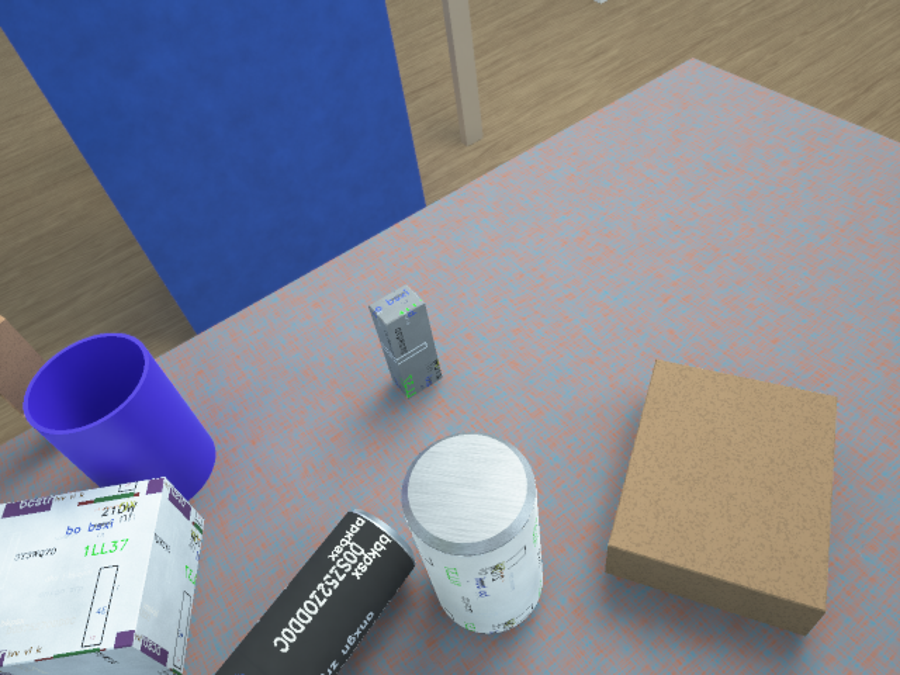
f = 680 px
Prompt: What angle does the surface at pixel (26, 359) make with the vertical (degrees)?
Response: 0

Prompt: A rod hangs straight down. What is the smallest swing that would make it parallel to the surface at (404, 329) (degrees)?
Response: 0

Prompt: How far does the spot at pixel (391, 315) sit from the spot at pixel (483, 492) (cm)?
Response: 17

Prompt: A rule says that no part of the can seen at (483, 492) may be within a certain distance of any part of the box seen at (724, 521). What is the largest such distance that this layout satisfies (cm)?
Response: 4

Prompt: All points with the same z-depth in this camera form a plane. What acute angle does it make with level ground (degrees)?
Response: 41

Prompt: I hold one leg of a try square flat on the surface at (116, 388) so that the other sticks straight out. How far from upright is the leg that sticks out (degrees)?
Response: 90

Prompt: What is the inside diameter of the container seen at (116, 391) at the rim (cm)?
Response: 7

